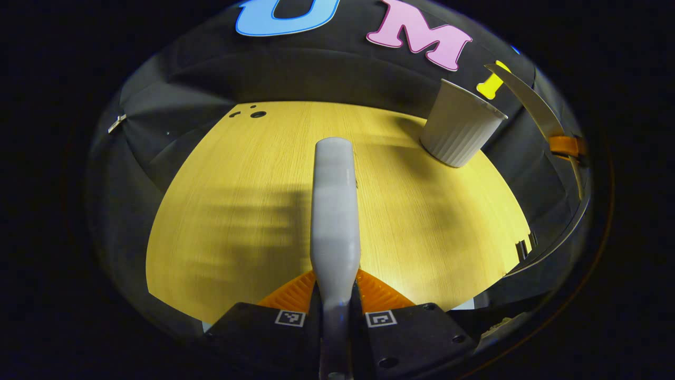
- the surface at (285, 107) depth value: 18.7 inches
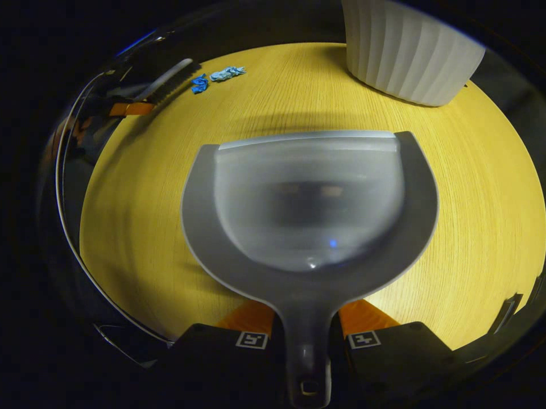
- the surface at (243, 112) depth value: 7.9 inches
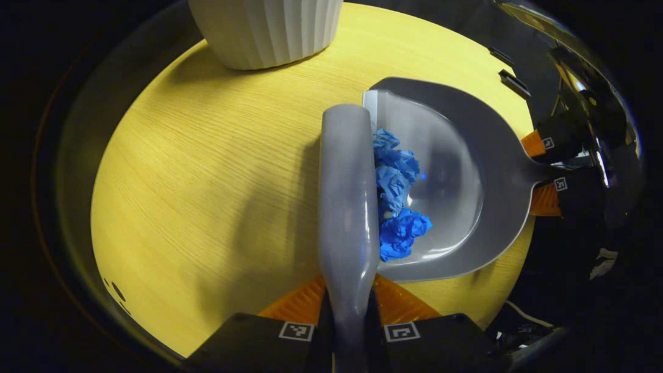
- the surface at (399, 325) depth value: 2.5 inches
